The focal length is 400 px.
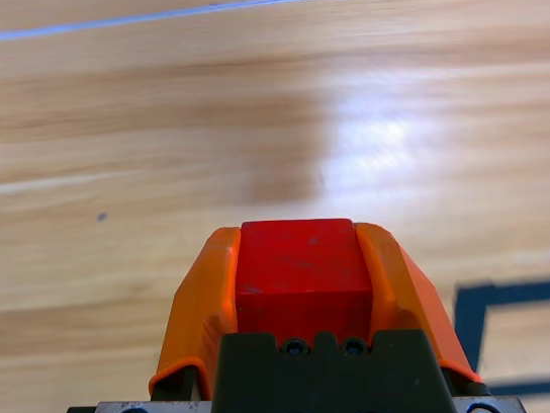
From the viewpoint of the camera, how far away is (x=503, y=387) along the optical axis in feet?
0.856

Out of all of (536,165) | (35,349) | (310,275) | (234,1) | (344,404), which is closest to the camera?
(344,404)

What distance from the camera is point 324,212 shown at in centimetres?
20.6

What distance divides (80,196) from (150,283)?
0.061 meters

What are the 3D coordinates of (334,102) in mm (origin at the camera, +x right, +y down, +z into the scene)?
(27, -47, 183)

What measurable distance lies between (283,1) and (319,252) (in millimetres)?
110

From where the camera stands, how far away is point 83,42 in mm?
172

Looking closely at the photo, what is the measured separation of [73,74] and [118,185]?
0.055 metres

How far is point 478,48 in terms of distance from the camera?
0.173 m

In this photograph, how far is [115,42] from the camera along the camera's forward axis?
6.78 inches

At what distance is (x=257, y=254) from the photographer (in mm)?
120

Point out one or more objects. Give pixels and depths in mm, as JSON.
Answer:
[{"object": "red cube", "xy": [304, 269], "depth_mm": 113}, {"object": "black tape square", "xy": [532, 337], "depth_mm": 243}]

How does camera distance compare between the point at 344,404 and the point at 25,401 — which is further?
the point at 25,401

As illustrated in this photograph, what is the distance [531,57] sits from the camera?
0.175 meters

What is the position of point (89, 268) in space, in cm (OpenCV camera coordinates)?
(-10.4, 3.5, 22.1)

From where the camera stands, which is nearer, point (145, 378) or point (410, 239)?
point (410, 239)

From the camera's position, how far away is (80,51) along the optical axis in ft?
0.570

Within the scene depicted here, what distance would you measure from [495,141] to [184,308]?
6.64 inches
